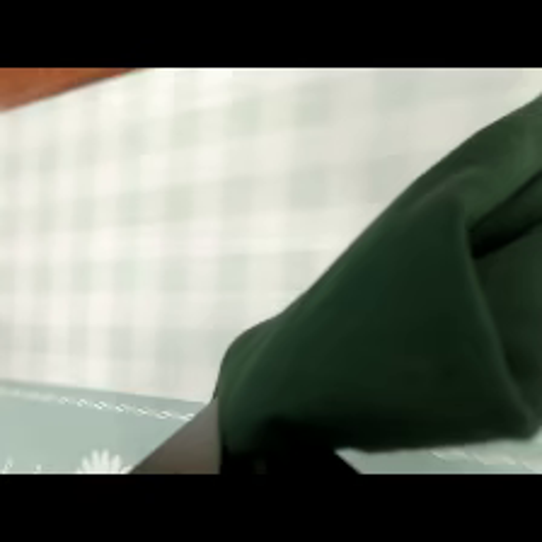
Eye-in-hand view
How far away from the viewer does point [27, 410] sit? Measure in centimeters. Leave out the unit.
77.8
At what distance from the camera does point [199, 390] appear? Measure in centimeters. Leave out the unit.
59.8
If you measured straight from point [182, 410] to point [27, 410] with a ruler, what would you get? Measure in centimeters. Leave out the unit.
28.8
